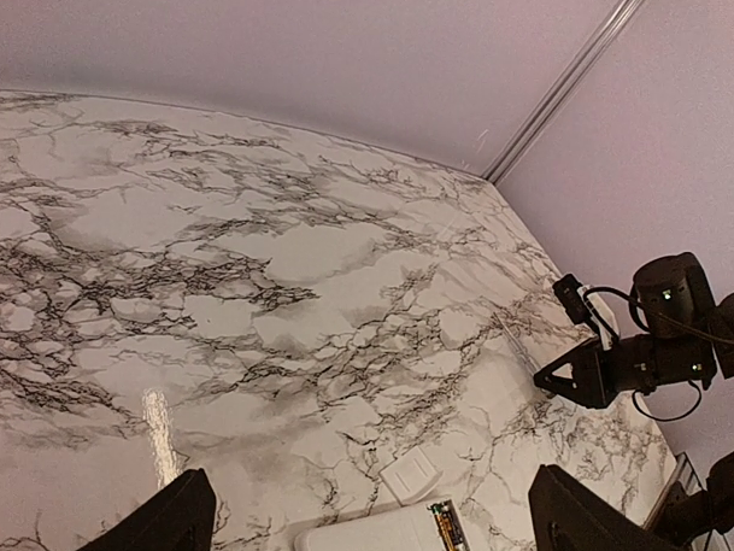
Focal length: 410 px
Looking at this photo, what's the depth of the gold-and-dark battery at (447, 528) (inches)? 10
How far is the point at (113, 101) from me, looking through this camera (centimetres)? 42
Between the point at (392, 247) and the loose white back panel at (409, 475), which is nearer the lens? loose white back panel at (409, 475)
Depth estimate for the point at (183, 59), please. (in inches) 18
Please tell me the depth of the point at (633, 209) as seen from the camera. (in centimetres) 65
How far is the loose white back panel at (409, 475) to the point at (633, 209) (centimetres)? 66
